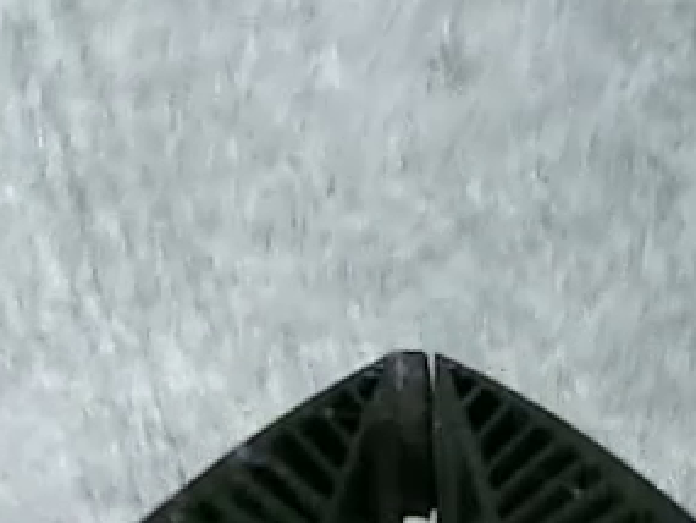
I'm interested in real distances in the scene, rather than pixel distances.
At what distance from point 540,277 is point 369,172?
0.045 meters

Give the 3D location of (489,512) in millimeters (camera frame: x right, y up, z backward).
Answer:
(13, -23, -104)

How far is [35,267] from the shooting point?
0.874ft

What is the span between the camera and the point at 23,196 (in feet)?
0.870

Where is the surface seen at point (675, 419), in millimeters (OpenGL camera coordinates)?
(72, -35, -240)

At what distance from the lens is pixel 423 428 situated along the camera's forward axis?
128 millimetres

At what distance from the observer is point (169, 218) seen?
25.8 centimetres

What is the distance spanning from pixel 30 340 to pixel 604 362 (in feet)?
0.433

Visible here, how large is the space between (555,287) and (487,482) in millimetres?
137

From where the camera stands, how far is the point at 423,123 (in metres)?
0.244

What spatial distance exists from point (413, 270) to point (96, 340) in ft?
0.249

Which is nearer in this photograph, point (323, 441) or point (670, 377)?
point (323, 441)

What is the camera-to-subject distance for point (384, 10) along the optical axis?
24.3 cm

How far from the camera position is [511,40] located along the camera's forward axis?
0.238 metres

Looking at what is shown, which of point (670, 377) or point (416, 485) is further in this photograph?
point (670, 377)

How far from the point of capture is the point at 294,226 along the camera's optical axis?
25.2 cm

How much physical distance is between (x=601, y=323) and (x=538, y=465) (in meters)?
0.137

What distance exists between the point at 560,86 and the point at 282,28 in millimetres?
63

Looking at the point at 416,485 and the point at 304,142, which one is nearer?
the point at 416,485

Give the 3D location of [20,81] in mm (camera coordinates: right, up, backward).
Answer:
(-74, 41, -262)

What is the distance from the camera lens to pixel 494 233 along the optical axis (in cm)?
24.3
